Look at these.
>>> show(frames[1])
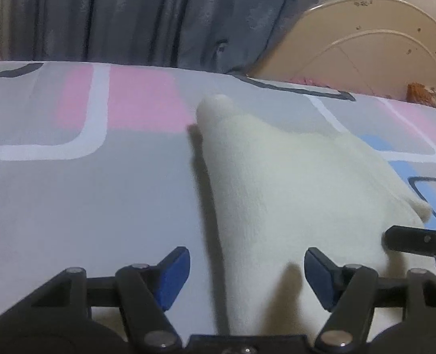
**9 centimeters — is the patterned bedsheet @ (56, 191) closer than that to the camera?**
no

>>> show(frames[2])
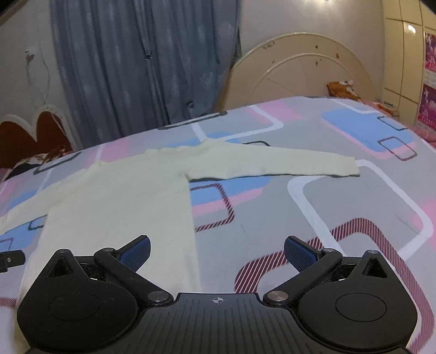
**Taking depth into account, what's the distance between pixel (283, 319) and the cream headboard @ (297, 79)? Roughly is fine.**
The distance separating pixel (283, 319) and the cream headboard @ (297, 79) is roughly 182 centimeters.

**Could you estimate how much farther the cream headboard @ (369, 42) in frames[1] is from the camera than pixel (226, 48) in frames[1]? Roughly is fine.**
The additional distance from the camera to the cream headboard @ (369, 42) in frames[1], beyond pixel (226, 48) in frames[1], is 19 centimeters.

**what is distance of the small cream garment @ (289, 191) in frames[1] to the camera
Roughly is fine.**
The distance between the camera and the small cream garment @ (289, 191) in frames[1] comes out to 20 centimeters.

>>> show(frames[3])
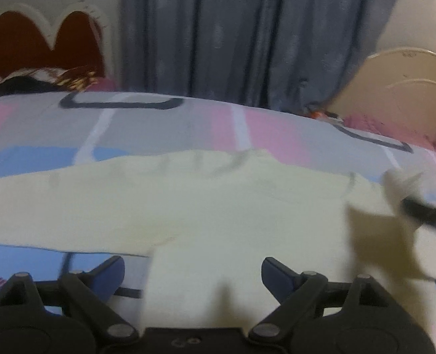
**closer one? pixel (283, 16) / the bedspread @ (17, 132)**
Looking at pixel (283, 16) and the bedspread @ (17, 132), the camera sits closer to the bedspread @ (17, 132).

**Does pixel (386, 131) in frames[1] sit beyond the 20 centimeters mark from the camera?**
yes

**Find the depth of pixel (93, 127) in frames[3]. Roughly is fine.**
Relative to the camera, pixel (93, 127) in frames[3] sits at a depth of 36 centimeters.

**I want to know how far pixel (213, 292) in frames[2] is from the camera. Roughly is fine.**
In camera coordinates, pixel (213, 292) in frames[2] has a depth of 23 centimeters.

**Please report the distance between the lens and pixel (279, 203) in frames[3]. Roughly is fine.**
Along the camera's viewing axis, pixel (279, 203) in frames[3] is 28 centimeters out.

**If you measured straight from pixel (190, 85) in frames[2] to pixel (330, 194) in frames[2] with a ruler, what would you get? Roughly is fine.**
The real-world distance between pixel (190, 85) in frames[2] and pixel (330, 194) in frames[2] is approximately 125 centimeters.

